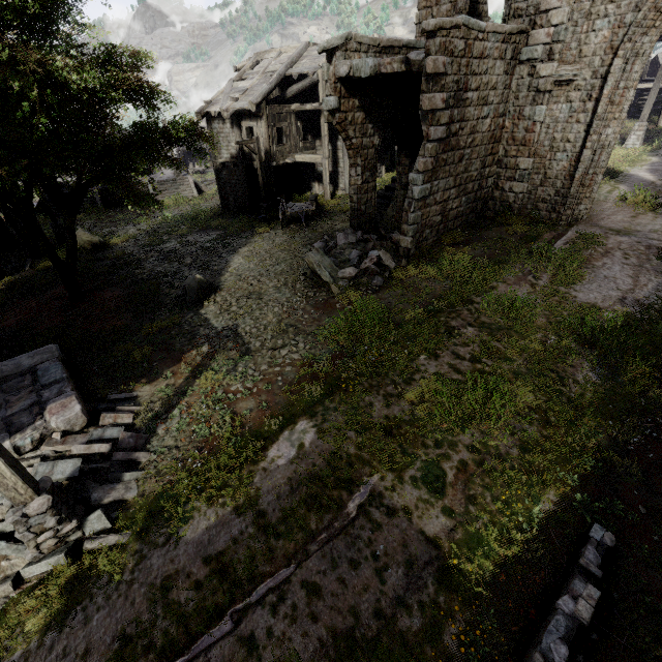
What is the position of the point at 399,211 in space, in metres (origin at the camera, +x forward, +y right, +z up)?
(15.79, 3.28, 5.70)

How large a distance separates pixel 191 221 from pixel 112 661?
21262 millimetres

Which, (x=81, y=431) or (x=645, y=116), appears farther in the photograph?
(x=645, y=116)

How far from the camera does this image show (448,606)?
4.40m

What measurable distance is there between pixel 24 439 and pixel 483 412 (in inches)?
349

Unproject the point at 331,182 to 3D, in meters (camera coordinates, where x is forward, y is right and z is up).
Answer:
(23.80, 0.04, 10.67)

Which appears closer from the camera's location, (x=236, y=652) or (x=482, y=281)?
(x=236, y=652)

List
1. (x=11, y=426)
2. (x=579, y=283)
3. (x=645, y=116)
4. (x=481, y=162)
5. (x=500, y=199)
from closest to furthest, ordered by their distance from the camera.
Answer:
1. (x=11, y=426)
2. (x=579, y=283)
3. (x=481, y=162)
4. (x=500, y=199)
5. (x=645, y=116)

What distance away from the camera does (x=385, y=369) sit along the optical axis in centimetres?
796

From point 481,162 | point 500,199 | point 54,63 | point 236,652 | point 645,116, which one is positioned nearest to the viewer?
point 236,652

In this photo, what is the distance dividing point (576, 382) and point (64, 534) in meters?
9.91

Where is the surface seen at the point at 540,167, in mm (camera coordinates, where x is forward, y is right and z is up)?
(12609, 7979, 6246)

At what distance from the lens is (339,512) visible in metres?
5.50

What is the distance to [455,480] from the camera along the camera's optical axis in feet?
18.5

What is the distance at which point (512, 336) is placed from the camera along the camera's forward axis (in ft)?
27.1

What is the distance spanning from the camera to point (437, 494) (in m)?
5.49

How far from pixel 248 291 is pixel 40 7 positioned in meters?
9.43

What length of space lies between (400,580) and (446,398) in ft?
11.0

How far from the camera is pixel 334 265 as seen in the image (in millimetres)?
11945

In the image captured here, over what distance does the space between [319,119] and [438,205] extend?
14.6m

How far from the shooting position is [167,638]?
4.47 metres

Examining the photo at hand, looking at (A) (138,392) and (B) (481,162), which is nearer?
(A) (138,392)

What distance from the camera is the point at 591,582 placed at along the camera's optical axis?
4004 millimetres
